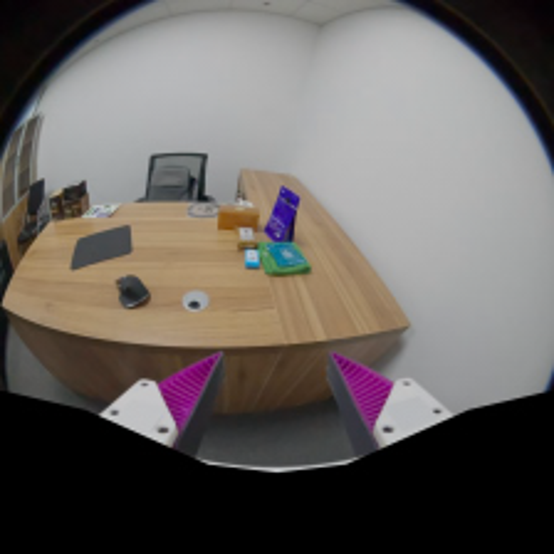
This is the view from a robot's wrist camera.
| purple box pixel | <288, 216> |
| pixel of the black office chair | <171, 176> |
| pixel <305, 451> → pixel <231, 107> length | 256.5 centimeters |
| broad wooden desk (x, y) | <248, 310> |
| depth of the mouse | 45.2 centimeters |
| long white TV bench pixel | not in this picture |
